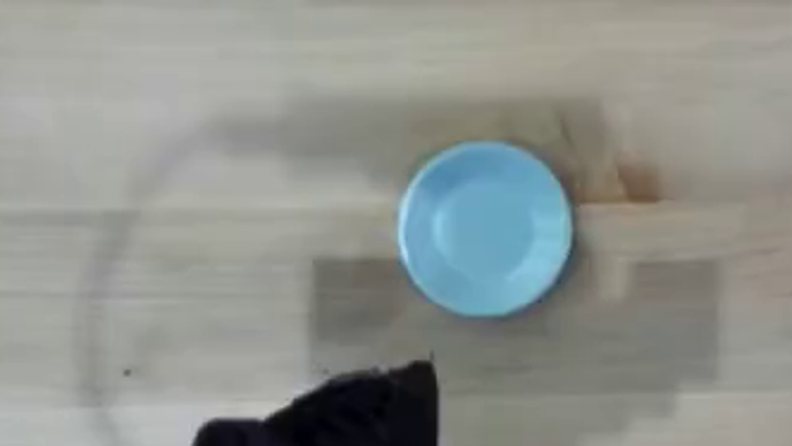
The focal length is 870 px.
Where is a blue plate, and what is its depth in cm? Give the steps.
Pixel: (485, 230)
Edges: (397, 228), (573, 228)
Apparent span = 573 − 397 = 176 px
Real span ≈ 8.1 cm
Distance = focal length × real span / apparent span = 870 × 8.1 / 176 = 40.0 cm
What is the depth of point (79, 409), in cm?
40.8
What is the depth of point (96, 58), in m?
0.389
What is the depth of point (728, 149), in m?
0.409
